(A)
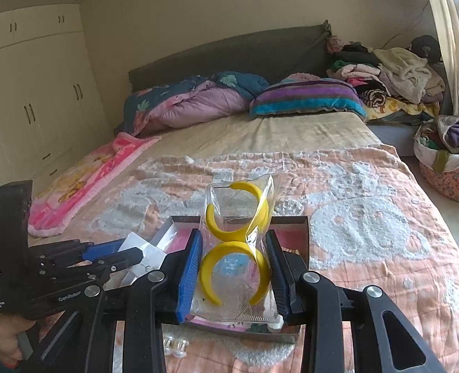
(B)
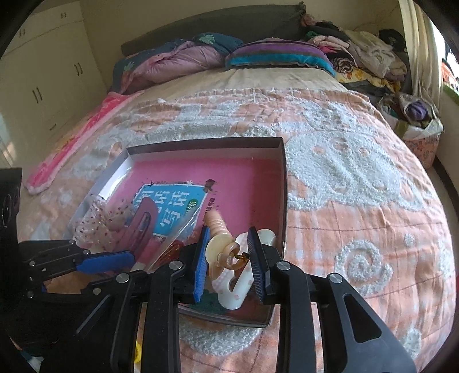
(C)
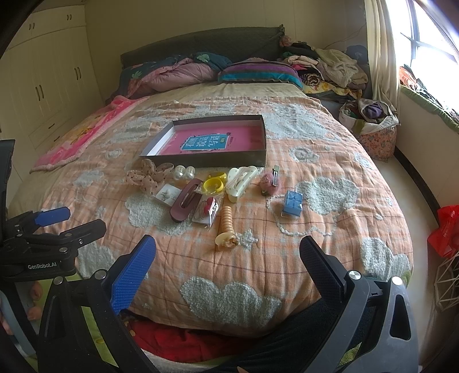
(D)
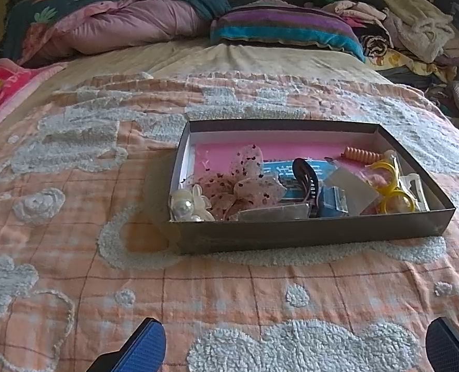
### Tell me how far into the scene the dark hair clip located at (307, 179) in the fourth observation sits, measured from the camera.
about 350 mm

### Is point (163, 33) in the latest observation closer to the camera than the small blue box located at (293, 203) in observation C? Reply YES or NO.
NO

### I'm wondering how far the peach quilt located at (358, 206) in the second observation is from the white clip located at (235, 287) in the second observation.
about 174 mm

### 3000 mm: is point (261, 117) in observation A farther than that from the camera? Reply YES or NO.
NO

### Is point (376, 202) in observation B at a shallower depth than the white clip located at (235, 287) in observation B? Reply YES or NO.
NO

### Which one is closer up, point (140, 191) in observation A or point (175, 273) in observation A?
point (175, 273) in observation A

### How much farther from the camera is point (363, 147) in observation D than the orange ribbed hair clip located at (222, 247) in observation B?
355 mm

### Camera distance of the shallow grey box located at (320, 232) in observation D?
about 288 mm

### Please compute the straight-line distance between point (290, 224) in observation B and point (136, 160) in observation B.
about 306 mm

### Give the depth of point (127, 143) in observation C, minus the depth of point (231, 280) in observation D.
287 mm

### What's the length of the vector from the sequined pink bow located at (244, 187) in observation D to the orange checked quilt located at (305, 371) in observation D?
about 186 mm

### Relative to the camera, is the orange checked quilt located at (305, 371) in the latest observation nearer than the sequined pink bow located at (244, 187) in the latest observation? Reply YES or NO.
YES

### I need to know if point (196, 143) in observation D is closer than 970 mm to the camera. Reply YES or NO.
YES

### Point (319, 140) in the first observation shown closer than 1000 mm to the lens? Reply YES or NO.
YES

